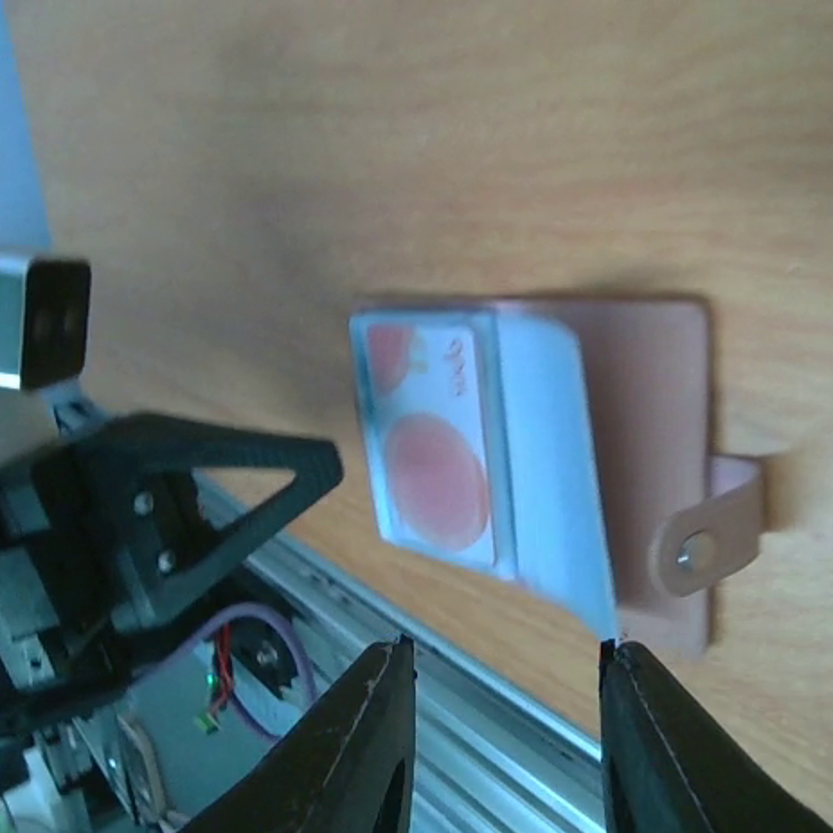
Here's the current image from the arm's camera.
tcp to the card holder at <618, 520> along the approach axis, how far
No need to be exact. 5 inches
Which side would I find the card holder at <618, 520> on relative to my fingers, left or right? right
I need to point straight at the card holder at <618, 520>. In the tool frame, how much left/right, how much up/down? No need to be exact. right by 1 inch; down by 2 inches
